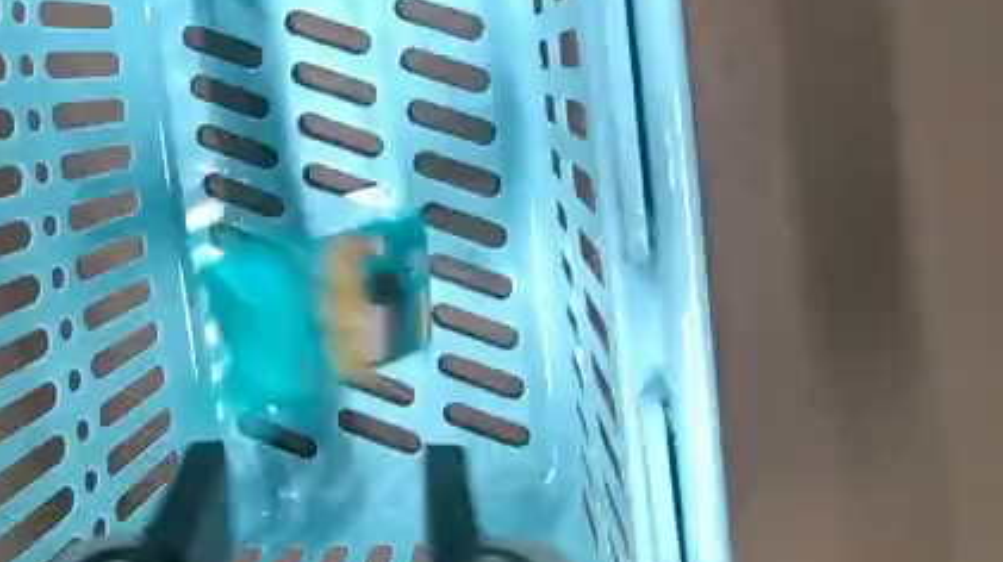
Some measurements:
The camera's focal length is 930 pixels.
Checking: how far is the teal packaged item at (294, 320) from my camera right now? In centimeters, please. 39.0
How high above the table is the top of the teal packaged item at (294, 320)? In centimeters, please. 2.3
